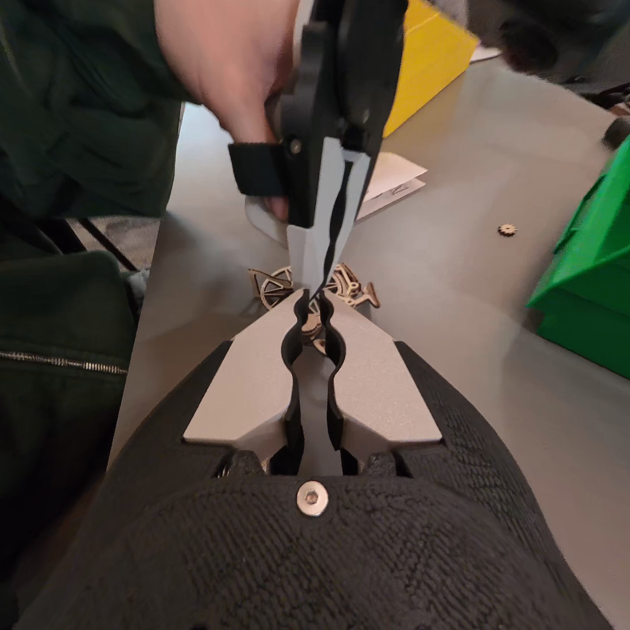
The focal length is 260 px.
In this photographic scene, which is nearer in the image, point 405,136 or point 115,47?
point 115,47

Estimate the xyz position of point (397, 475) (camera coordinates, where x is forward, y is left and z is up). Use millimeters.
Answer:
(61, -19, -37)

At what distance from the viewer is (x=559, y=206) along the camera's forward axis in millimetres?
260

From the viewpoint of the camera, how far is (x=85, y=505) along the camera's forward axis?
249 millimetres

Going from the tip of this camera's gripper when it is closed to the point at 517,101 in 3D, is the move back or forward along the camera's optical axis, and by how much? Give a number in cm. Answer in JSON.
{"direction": "forward", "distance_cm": 22.7}

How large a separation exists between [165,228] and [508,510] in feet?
1.157

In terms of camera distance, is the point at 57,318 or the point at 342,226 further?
the point at 57,318

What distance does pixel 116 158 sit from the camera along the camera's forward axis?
0.189 meters

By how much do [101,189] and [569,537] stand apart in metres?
0.387

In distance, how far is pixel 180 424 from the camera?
0.223 feet

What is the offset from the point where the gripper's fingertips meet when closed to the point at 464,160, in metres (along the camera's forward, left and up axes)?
(0.163, -0.179, 0.171)

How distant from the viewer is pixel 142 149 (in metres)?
0.188

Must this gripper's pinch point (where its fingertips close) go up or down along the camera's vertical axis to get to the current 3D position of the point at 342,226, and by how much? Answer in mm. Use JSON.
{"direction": "up", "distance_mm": 42}

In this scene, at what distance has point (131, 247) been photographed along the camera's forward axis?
135.8 centimetres

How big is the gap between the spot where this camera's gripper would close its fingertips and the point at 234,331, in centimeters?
9.8

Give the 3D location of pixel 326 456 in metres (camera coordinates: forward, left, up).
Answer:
(0.164, -0.007, -0.088)

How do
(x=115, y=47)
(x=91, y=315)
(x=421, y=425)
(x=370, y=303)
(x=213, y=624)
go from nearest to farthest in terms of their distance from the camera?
(x=213, y=624)
(x=421, y=425)
(x=115, y=47)
(x=370, y=303)
(x=91, y=315)

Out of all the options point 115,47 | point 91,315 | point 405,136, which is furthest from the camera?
point 405,136

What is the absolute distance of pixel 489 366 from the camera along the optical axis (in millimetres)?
184

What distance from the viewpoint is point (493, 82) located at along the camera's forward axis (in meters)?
0.419

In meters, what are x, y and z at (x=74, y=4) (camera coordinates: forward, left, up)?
(0.112, 0.101, 0.131)

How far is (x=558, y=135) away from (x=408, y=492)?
0.467m

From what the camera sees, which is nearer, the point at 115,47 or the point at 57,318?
the point at 115,47

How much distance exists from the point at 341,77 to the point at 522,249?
0.221 meters

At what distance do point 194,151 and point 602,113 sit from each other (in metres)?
0.552

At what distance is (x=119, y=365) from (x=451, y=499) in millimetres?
312

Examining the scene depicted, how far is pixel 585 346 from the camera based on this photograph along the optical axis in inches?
6.74
